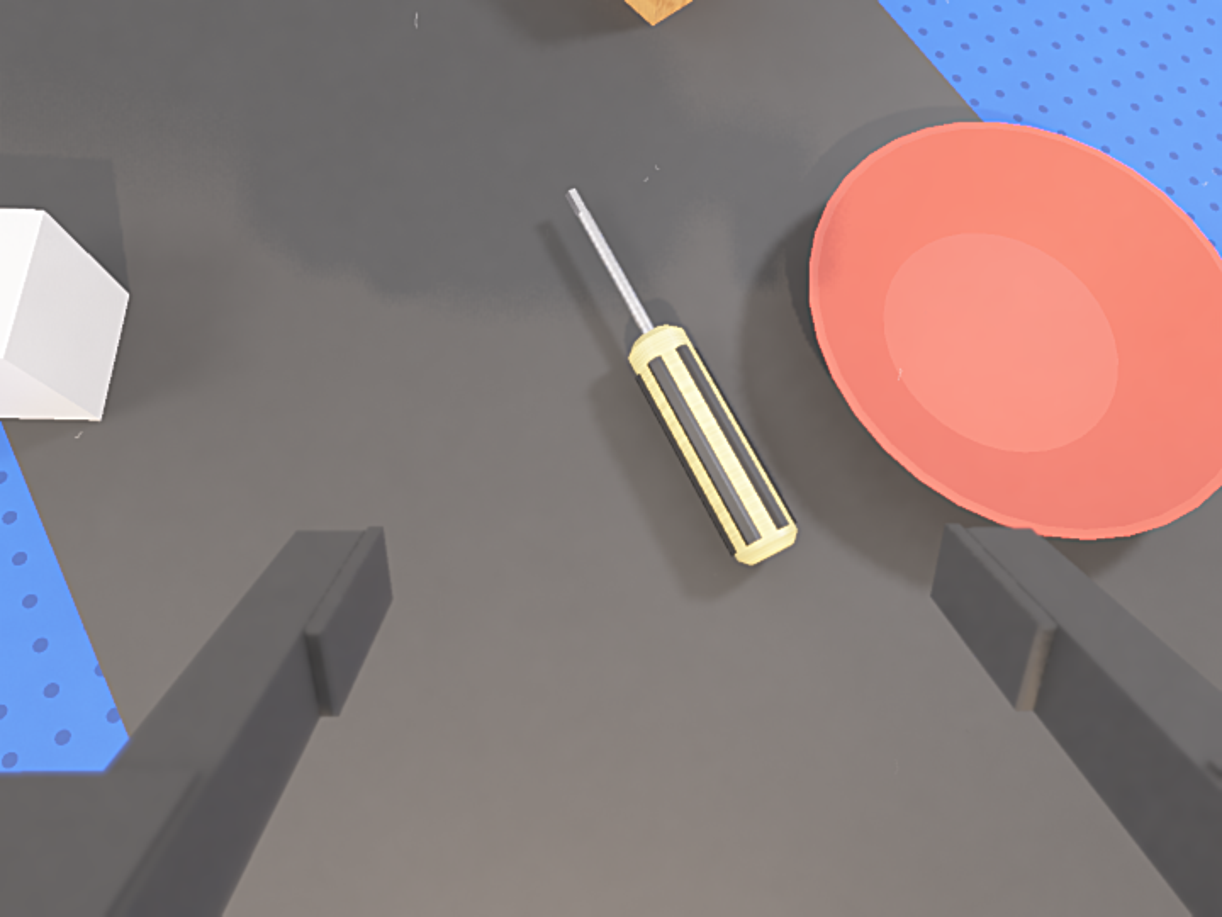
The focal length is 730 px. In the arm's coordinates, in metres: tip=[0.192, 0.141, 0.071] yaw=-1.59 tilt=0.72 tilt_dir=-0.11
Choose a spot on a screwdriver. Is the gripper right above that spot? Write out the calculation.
Screwdriver: at (700, 425)
Where the gripper would land if lowered vertically: (605, 626)
Error right in the image ≈ 0.027 m
Error up in the image ≈ 0.059 m
Image right, in the arm's axes = (cos(yaw), sin(yaw)) = (cos(-1.59), sin(-1.59)) = (-0.019, -1.000)
Image up, in the arm's axes = (-sin(yaw), cos(yaw)) = (1.000, -0.019)
Move = error right × image right + error up × image up = 0.027 × (-0.019, -1.000) + 0.059 × (1.000, -0.019) = (0.058, -0.028) m
Goal = tip + move = (0.192, 0.141) + (0.058, -0.028) = (0.250, 0.113) m
Length of the move = √(0.058² + (-0.028)²) = 0.064 m
Lined up (within 0.02 m)? 0.064 ≥ 0.02, so no
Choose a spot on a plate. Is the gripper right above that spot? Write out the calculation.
Plate: at (1025, 328)
Where the gripper would land if lowered vertically: (605, 626)
Error right in the image ≈ 0.152 m
Error up in the image ≈ 0.106 m
Image right, in the arm's axes = (cos(yaw), sin(yaw)) = (cos(-1.59), sin(-1.59)) = (-0.019, -1.000)
Image up, in the arm's axes = (-sin(yaw), cos(yaw)) = (1.000, -0.019)
Move = error right × image right + error up × image up = 0.152 × (-0.019, -1.000) + 0.106 × (1.000, -0.019) = (0.103, -0.154) m
Goal = tip + move = (0.192, 0.141) + (0.103, -0.154) = (0.295, -0.013) m
Length of the move = √(0.103² + (-0.154)²) = 0.185 m
Lined up (within 0.02 m)? 0.185 ≥ 0.02, so no
